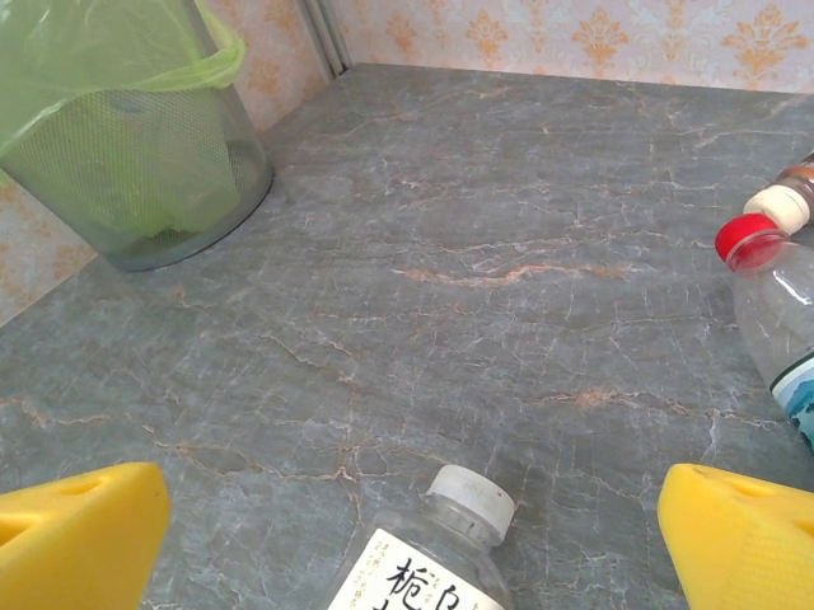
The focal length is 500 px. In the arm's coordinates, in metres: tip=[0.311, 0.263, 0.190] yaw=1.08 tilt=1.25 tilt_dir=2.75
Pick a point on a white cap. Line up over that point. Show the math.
White cap: at (455, 483)
Going straight down, the gripper lands: below the picture
Offset right in the picture ≈ -0.017 m
Offset up in the picture ≈ 0.059 m
Picture right, in the arm's axes = (cos(yaw), sin(yaw)) = (cos(1.08), sin(1.08)) = (0.471, 0.882)
Picture up, in the arm's axes = (-sin(yaw), cos(yaw)) = (-0.882, 0.471)
Move = offset right × picture right + offset up × picture up = -0.017 × (0.471, 0.882) + 0.059 × (-0.882, 0.471) = (-0.060, 0.013) m
Target = tip + move = (0.311, 0.263) + (-0.060, 0.013) = (0.251, 0.276) m
Length of the move = √((-0.060)² + 0.013²) = 0.061 m
Already lined up (within 0.02 m)? 0.061 ≥ 0.02, so no
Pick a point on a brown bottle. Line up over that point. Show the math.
Brown bottle: at (786, 200)
Going straight down, the gripper lands: below the picture
Offset right in the picture ≈ 0.197 m
Offset up in the picture ≈ 0.212 m
Picture right, in the arm's axes = (cos(yaw), sin(yaw)) = (cos(1.08), sin(1.08)) = (0.471, 0.882)
Picture up, in the arm's axes = (-sin(yaw), cos(yaw)) = (-0.882, 0.471)
Move = offset right × picture right + offset up × picture up = 0.197 × (0.471, 0.882) + 0.212 × (-0.882, 0.471) = (-0.094, 0.274) m
Target = tip + move = (0.311, 0.263) + (-0.094, 0.274) = (0.217, 0.537) m
Length of the move = √((-0.094)² + 0.274²) = 0.290 m
Already lined up (within 0.02 m)? 0.290 ≥ 0.02, so no
